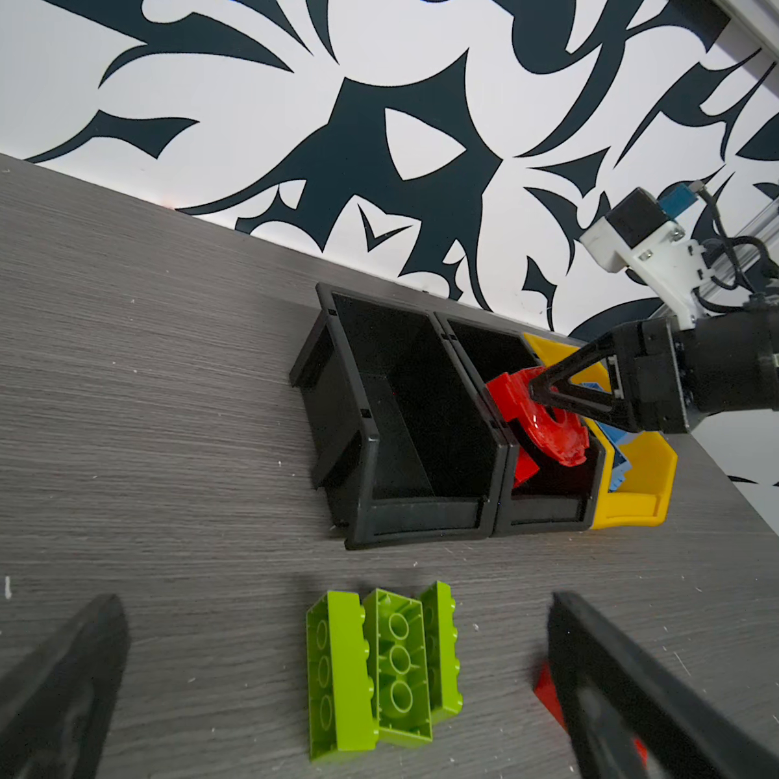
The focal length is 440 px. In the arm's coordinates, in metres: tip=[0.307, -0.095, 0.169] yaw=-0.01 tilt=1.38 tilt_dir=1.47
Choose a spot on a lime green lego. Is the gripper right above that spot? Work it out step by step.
Lime green lego: pixel (439, 602)
Spot straight below the gripper: (177, 778)
Error right in the image ≈ 0.129 m
Error up in the image ≈ 0.080 m
Image right, in the arm's axes = (cos(yaw), sin(yaw)) = (cos(-0.01), sin(-0.01)) = (1.000, -0.010)
Image up, in the arm's axes = (-sin(yaw), cos(yaw)) = (0.010, 1.000)
Move = error right * image right + error up * image up = 0.129 * (1.000, -0.010) + 0.080 * (0.010, 1.000) = (0.130, 0.079) m
New position = tip + move = (0.307, -0.095) + (0.130, 0.079) = (0.437, -0.016) m
Length of the move = sqrt(0.130^2 + 0.079^2) = 0.152 m
Lined up (within 0.02 m)? 0.152 >= 0.02, so no
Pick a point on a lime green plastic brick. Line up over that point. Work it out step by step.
Lime green plastic brick: pixel (339, 720)
Spot straight below the gripper: (177, 778)
Error right in the image ≈ 0.061 m
Error up in the image ≈ 0.018 m
Image right, in the arm's axes = (cos(yaw), sin(yaw)) = (cos(-0.01), sin(-0.01)) = (1.000, -0.010)
Image up, in the arm's axes = (-sin(yaw), cos(yaw)) = (0.010, 1.000)
Move = error right * image right + error up * image up = 0.061 * (1.000, -0.010) + 0.018 * (0.010, 1.000) = (0.061, 0.017) m
New position = tip + move = (0.307, -0.095) + (0.061, 0.017) = (0.368, -0.078) m
Length of the move = sqrt(0.061^2 + 0.017^2) = 0.063 m
Lined up to begin with (within 0.02 m)? 0.063 >= 0.02, so no
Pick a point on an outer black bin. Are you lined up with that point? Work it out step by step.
Outer black bin: pixel (409, 439)
Spot straight below the gripper: (177, 778)
Error right in the image ≈ 0.143 m
Error up in the image ≈ 0.223 m
Image right, in the arm's axes = (cos(yaw), sin(yaw)) = (cos(-0.01), sin(-0.01)) = (1.000, -0.010)
Image up, in the arm's axes = (-sin(yaw), cos(yaw)) = (0.010, 1.000)
Move = error right * image right + error up * image up = 0.143 * (1.000, -0.010) + 0.223 * (0.010, 1.000) = (0.145, 0.222) m
New position = tip + move = (0.307, -0.095) + (0.145, 0.222) = (0.452, 0.127) m
Length of the move = sqrt(0.145^2 + 0.222^2) = 0.265 m
Lined up (within 0.02 m)? 0.265 >= 0.02, so no
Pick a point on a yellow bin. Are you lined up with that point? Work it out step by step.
Yellow bin: pixel (638, 504)
Spot straight below the gripper: (177, 778)
Error right in the image ≈ 0.359 m
Error up in the image ≈ 0.198 m
Image right, in the arm's axes = (cos(yaw), sin(yaw)) = (cos(-0.01), sin(-0.01)) = (1.000, -0.010)
Image up, in the arm's axes = (-sin(yaw), cos(yaw)) = (0.010, 1.000)
Move = error right * image right + error up * image up = 0.359 * (1.000, -0.010) + 0.198 * (0.010, 1.000) = (0.361, 0.194) m
New position = tip + move = (0.307, -0.095) + (0.361, 0.194) = (0.668, 0.099) m
Length of the move = sqrt(0.361^2 + 0.194^2) = 0.410 m
Lined up (within 0.02 m)? 0.410 >= 0.02, so no
